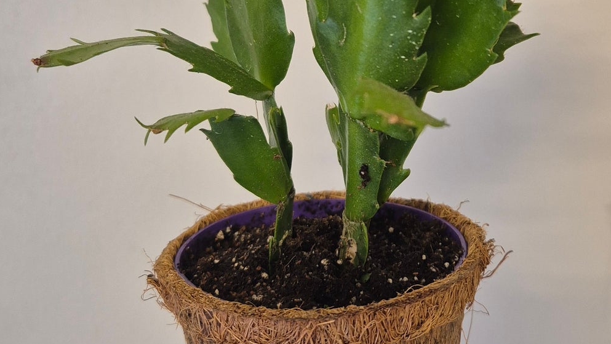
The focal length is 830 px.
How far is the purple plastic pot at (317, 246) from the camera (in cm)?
23.9
